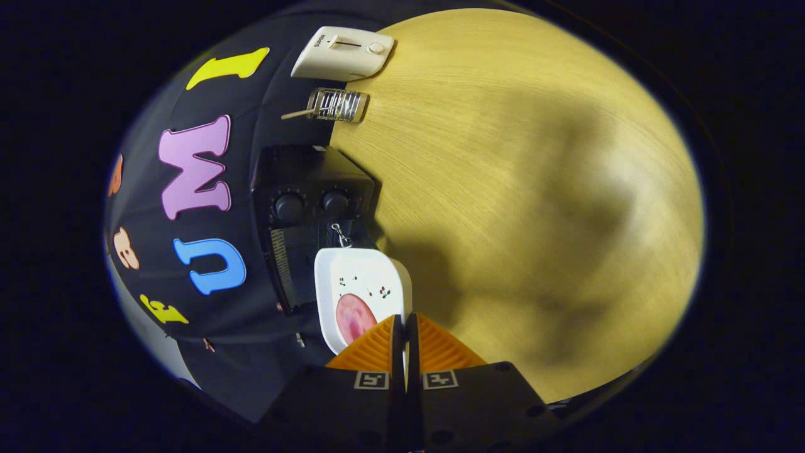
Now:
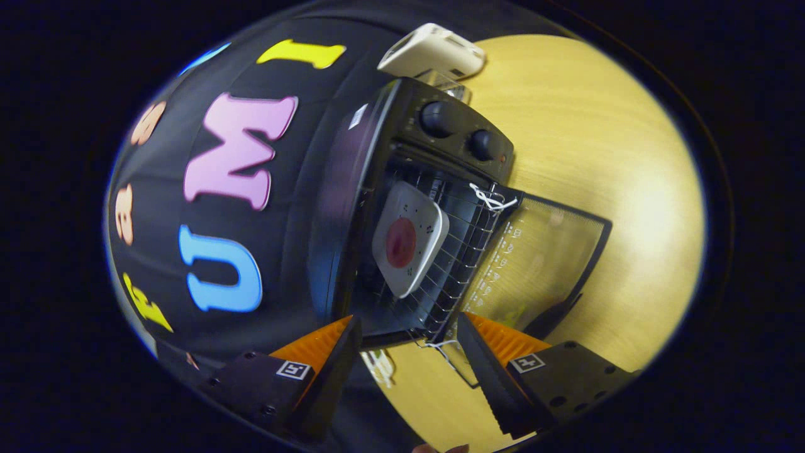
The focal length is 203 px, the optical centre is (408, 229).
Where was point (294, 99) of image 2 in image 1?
[226, 117]
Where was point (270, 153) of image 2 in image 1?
[221, 167]
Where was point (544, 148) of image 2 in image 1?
[404, 183]
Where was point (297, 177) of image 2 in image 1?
[248, 179]
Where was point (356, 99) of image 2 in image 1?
[285, 94]
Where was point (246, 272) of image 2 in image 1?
[231, 257]
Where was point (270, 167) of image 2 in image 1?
[224, 177]
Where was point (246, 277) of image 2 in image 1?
[232, 261]
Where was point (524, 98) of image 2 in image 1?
[411, 108]
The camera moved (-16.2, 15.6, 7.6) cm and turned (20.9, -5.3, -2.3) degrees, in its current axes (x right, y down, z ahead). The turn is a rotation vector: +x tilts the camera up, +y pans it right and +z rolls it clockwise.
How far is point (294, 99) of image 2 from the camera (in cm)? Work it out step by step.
In image 1: (226, 117)
Lens distortion: too large to triangulate
Estimated depth ≈ 40.2 cm
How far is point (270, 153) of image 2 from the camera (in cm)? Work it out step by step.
In image 1: (221, 167)
Lens distortion: too large to triangulate
Estimated depth ≈ 42.7 cm
